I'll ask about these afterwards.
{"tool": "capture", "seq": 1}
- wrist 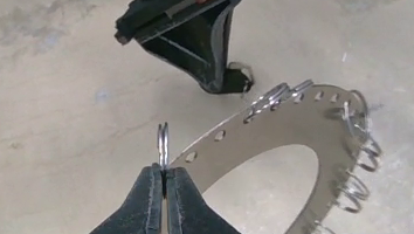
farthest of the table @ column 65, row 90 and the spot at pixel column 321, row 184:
the table @ column 65, row 90
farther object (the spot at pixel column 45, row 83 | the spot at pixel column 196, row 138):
the spot at pixel column 45, row 83
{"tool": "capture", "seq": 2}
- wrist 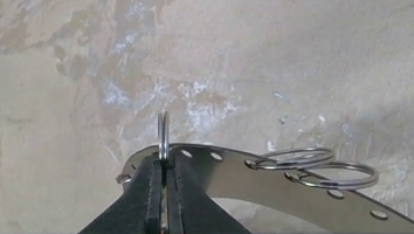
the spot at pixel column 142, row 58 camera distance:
31.5 centimeters
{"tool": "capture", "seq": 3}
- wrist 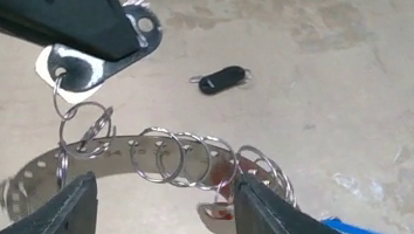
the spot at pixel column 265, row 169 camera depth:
42.6 centimeters
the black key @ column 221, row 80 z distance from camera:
49.9 centimeters
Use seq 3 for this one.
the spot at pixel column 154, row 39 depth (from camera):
19.6 centimeters
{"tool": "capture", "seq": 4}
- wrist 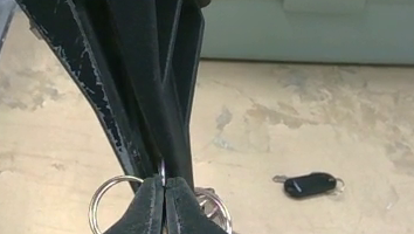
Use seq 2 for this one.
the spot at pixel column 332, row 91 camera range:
24.0 centimeters
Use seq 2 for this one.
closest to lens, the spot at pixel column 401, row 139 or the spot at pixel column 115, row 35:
the spot at pixel column 401, row 139
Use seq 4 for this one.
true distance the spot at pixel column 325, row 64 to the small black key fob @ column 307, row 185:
22.6 centimeters
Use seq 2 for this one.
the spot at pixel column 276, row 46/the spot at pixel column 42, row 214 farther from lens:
the spot at pixel column 42, row 214
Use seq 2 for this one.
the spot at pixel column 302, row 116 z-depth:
24.8 centimeters
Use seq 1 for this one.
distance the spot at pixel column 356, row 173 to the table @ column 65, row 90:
26.9 centimeters
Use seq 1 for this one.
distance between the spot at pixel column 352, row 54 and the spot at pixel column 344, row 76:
2.3 centimeters
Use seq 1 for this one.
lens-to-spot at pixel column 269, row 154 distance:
38.5 centimeters
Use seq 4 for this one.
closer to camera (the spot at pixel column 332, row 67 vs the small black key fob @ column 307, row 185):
the small black key fob @ column 307, row 185
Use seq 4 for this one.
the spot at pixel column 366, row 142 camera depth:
52.3 centimeters
